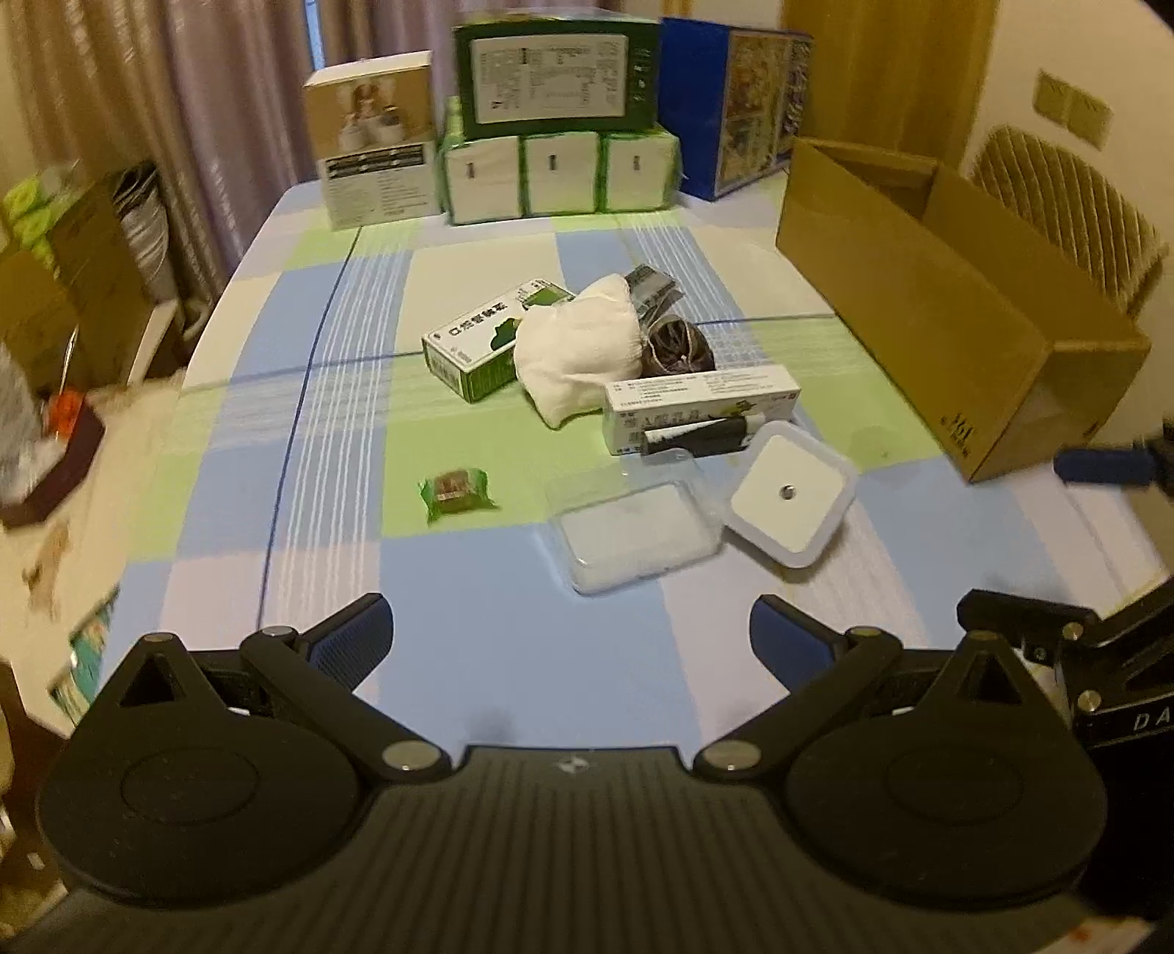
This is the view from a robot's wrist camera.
What is the 3D position of the white square night light relative to the camera, given as x, y, z in cm with axes x right, y down, z forward?
(11.4, 1.7, 27.3)
Estimate the camera-relative 3D coordinates of the small green wrapped sweet. Units: cm. Axes: x right, y down, z forward.
(-6.6, 1.6, 30.4)
